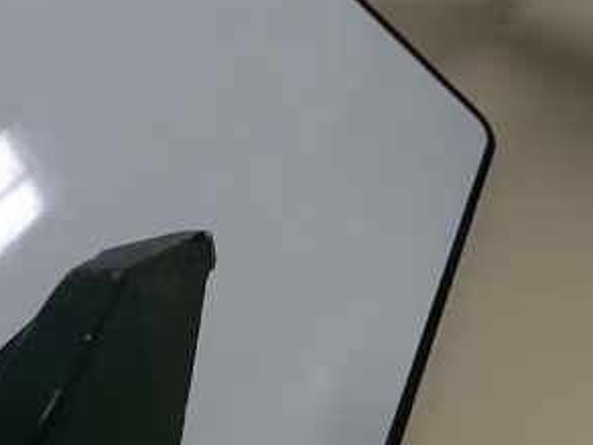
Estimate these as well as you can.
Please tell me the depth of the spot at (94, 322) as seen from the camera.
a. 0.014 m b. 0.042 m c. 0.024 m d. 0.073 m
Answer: d
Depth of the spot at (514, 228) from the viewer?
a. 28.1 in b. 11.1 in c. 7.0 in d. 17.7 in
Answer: b
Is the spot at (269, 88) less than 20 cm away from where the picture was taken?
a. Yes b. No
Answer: b
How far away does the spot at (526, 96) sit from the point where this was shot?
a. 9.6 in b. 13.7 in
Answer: b
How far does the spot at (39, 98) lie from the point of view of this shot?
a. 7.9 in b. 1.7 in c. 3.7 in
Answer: a
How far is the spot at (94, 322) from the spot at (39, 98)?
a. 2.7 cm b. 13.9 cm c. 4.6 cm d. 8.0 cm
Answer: b
